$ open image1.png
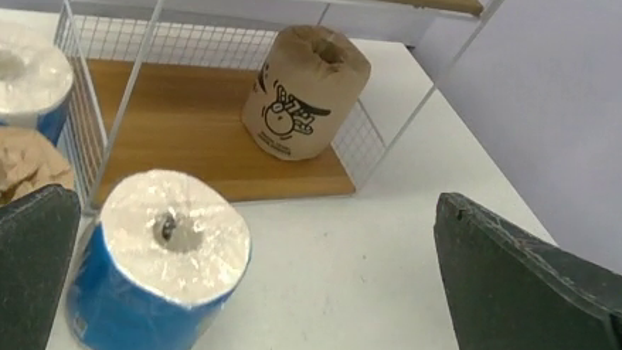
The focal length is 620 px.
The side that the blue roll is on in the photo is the left.
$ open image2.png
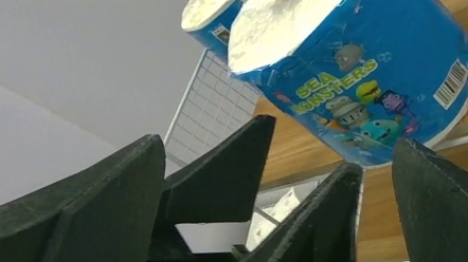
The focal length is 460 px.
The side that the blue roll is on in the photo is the right.
